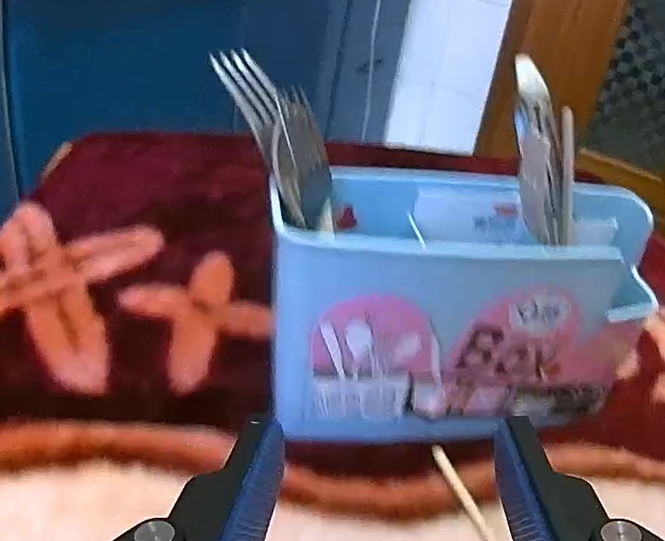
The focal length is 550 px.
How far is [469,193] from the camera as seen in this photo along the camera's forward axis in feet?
0.84

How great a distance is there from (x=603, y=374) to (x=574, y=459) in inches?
1.86

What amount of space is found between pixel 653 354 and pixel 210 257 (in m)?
0.31

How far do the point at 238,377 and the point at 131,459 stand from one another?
74 mm

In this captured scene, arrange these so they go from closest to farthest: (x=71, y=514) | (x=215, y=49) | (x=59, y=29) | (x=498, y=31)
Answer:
(x=71, y=514), (x=59, y=29), (x=215, y=49), (x=498, y=31)

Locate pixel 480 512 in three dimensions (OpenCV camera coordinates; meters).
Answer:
(0.064, 0.108, 0.224)

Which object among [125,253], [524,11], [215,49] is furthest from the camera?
[524,11]

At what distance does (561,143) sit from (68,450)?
0.897 ft

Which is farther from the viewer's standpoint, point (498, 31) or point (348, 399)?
point (498, 31)

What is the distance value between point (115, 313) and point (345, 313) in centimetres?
15.6

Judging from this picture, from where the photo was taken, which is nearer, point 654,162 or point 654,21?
point 654,21

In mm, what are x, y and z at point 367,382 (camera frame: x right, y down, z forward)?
(15, 48, 234)

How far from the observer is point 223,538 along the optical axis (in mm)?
77

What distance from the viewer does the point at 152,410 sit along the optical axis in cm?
25.5

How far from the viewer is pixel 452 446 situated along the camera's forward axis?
256mm

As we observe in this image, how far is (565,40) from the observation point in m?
1.25

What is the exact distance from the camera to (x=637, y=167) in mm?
1346

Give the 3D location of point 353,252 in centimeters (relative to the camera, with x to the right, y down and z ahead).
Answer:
(0.8, -0.6, 19.7)

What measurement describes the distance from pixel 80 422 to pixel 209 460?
6.8cm

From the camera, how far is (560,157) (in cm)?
24.9

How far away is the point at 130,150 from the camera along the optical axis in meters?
0.45

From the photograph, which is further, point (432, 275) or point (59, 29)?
point (59, 29)

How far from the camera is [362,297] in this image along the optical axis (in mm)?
208
